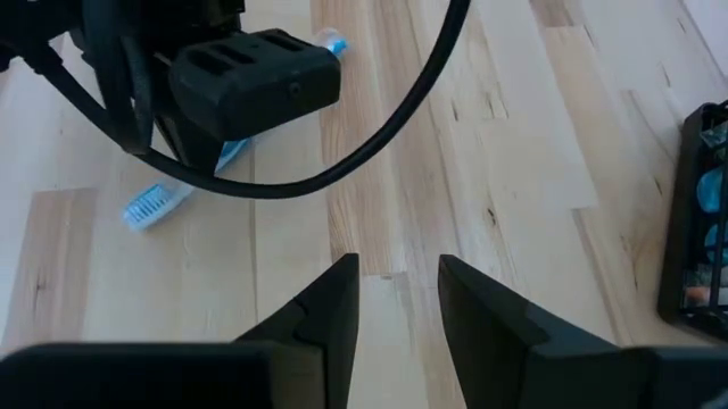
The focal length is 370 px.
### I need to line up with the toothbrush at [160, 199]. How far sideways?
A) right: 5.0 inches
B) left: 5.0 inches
B

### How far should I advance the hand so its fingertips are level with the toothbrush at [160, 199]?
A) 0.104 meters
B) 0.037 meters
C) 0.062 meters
A

